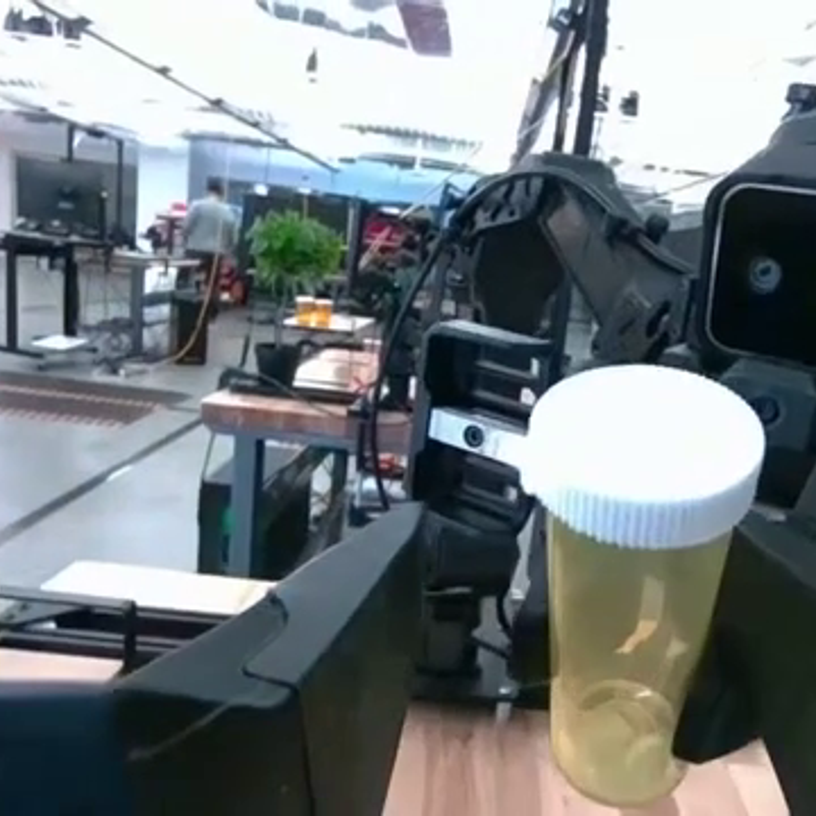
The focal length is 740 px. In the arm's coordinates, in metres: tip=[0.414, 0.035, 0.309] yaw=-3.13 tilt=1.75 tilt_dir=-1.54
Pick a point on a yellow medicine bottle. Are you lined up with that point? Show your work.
Yellow medicine bottle: at (631, 624)
Spot straight below the gripper: (561, 725)
Error right in the image ≈ 0.005 m
Error up in the image ≈ -0.018 m (as if seen from straight overhead; perspective puts the point's pixel above the landing spot)
Image right, in the arm's axes = (cos(yaw), sin(yaw)) = (cos(-3.13), sin(-3.13)) = (-1.000, -0.012)
Image up, in the arm's axes = (-sin(yaw), cos(yaw)) = (0.012, -1.000)
Move = error right · image right + error up · image up = 0.005 · (-1.000, -0.012) + (-0.018) · (0.012, -1.000) = (-0.005, 0.018) m
Goal = tip + move = (0.414, 0.035) + (-0.005, 0.018) = (0.409, 0.053) m
Length of the move = √((-0.005)² + 0.018²) = 0.019 m
Lined up (within 0.02 m)? 0.019 < 0.02, so yes
